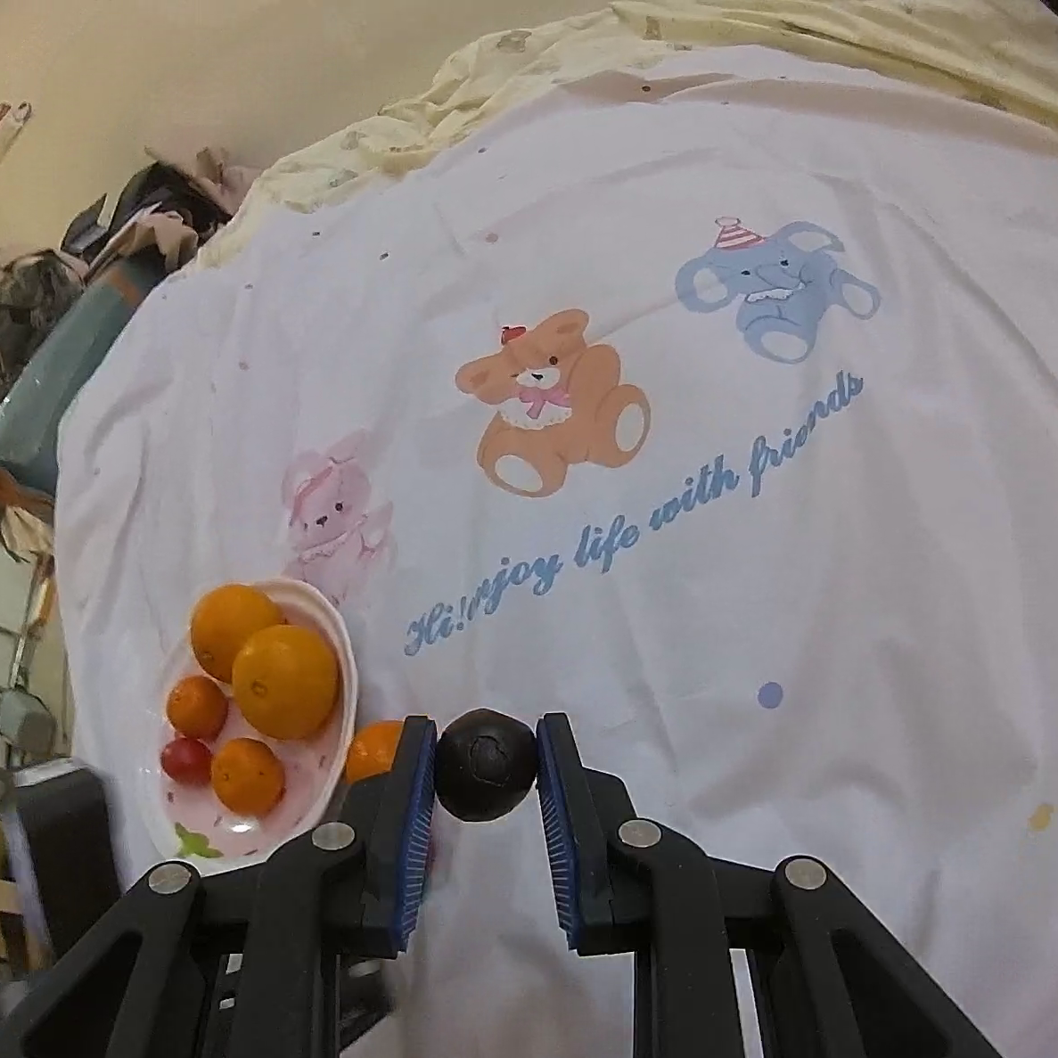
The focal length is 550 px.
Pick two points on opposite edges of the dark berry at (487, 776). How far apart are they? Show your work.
Actual span ≈ 2.5 cm
Edges: (487, 709), (487, 822)
Apparent span = 822 − 709 = 113 px
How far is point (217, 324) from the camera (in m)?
0.57
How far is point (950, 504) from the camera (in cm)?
16.8
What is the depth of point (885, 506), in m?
0.18
